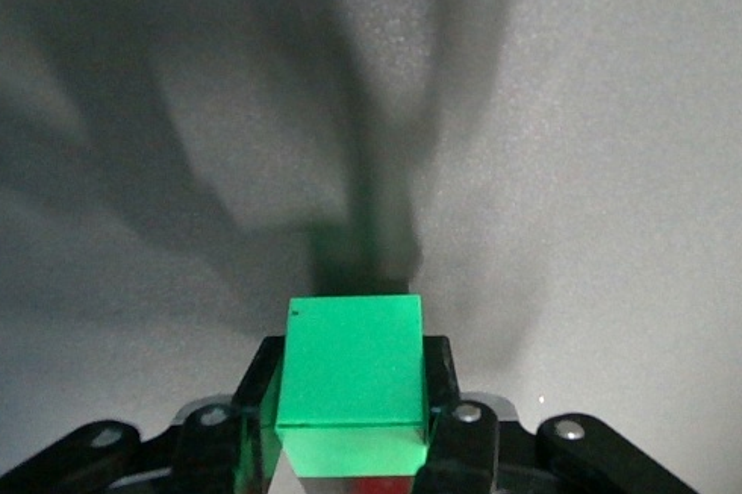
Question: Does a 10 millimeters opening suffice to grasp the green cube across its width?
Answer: No

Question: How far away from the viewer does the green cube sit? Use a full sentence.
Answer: The z-distance from the camera to the green cube is 136 millimeters.

